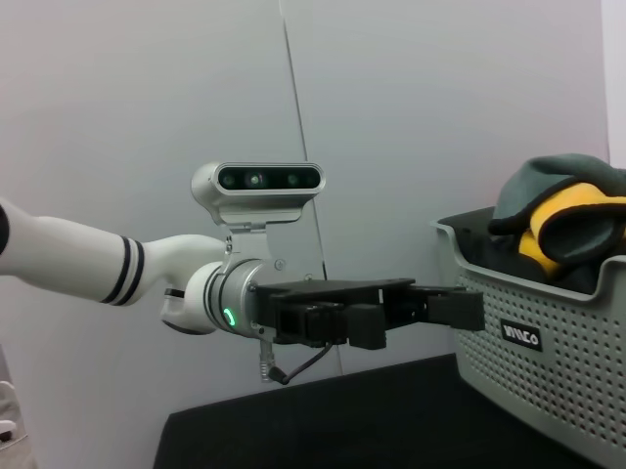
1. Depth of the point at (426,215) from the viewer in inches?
About 29.1 inches.
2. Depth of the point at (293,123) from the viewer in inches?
About 27.3 inches.
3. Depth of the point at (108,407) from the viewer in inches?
About 28.4 inches.
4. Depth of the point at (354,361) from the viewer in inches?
About 30.1 inches.
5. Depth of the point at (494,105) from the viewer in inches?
About 28.6 inches.
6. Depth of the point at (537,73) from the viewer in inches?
About 28.6 inches.
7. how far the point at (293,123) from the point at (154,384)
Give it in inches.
Best guess: 14.1 inches.
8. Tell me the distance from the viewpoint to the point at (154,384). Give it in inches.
Roughly 28.6 inches.
